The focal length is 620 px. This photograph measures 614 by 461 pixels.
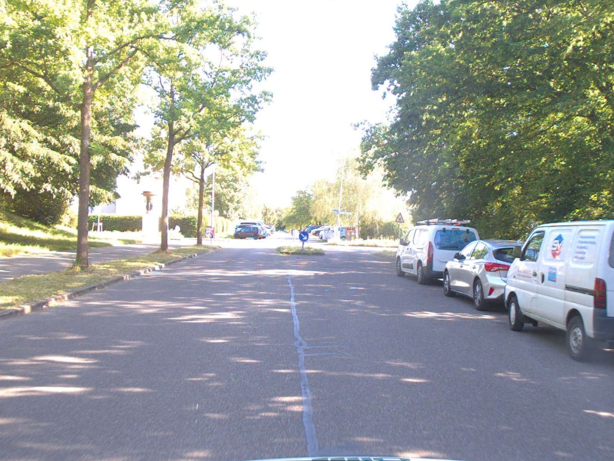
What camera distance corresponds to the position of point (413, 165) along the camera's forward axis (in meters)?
28.8

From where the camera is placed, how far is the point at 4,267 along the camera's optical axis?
19.7 meters

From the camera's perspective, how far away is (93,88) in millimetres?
17933

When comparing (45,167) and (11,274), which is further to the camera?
(45,167)

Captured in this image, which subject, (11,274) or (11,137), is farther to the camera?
(11,137)

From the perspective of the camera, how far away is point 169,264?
2528cm

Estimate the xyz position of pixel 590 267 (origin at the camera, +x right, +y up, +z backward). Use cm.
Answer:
(359, -45, -774)

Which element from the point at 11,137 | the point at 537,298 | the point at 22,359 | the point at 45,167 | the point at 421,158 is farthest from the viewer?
the point at 421,158

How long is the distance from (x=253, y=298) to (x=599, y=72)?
915 cm

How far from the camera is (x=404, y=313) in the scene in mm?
11793

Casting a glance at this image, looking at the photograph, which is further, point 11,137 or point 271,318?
point 11,137

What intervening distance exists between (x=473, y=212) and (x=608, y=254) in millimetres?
17228

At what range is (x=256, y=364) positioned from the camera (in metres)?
7.13

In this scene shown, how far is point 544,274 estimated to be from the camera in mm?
9181

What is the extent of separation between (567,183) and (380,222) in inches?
2171

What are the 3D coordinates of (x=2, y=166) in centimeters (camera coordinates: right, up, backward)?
(-1324, 263, -2738)

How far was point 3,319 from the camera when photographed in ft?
33.8

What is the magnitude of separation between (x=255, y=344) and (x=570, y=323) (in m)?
4.26

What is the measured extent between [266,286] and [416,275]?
5570 mm

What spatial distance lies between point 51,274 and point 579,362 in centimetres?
1515

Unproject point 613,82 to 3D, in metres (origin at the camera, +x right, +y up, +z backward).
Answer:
(7.70, 3.54, -15.32)

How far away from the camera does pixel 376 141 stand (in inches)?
1715

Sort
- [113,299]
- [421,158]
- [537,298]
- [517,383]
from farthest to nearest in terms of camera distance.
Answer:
[421,158] → [113,299] → [537,298] → [517,383]
